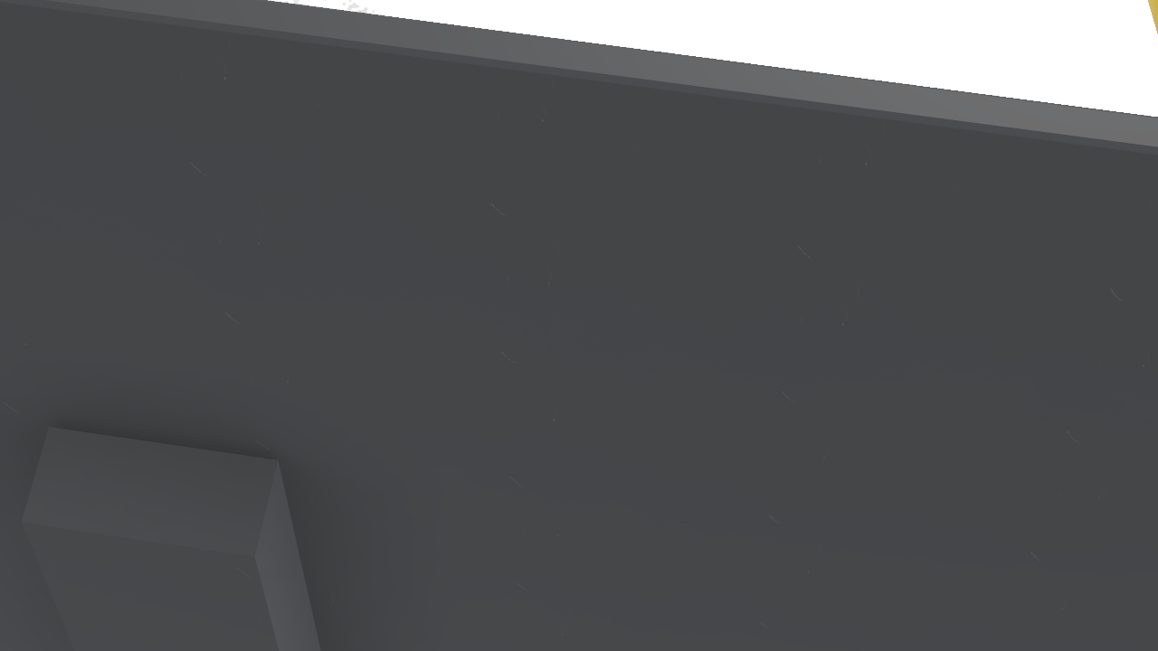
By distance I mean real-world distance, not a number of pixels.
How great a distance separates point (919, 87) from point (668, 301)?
88mm

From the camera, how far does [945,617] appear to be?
0.695 m

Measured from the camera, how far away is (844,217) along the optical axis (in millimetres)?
546

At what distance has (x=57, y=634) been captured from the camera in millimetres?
801

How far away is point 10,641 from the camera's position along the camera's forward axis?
81.2 centimetres

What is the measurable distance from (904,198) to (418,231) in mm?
100

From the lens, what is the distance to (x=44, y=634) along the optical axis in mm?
803

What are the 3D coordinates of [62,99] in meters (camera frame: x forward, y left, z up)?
(0.555, 0.099, 0.043)

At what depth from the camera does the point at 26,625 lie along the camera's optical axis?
79.9 cm

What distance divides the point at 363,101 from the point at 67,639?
312mm

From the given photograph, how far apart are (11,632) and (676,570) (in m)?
0.213

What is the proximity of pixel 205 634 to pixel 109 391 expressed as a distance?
0.079 m

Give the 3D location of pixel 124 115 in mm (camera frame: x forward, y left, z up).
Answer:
(557, 87, 40)

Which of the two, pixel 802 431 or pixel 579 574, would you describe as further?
pixel 579 574

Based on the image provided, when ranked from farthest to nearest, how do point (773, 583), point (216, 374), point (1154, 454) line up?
point (773, 583), point (216, 374), point (1154, 454)

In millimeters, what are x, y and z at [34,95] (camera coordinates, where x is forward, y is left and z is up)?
(556, 104, 44)

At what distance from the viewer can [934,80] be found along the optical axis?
106.3 cm

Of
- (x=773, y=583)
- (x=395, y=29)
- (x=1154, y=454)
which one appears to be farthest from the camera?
(x=773, y=583)

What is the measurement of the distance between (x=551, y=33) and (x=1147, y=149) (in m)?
0.580

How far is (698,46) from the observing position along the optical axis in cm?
107.1

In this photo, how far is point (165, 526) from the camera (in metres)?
0.668

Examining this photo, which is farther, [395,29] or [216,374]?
[216,374]
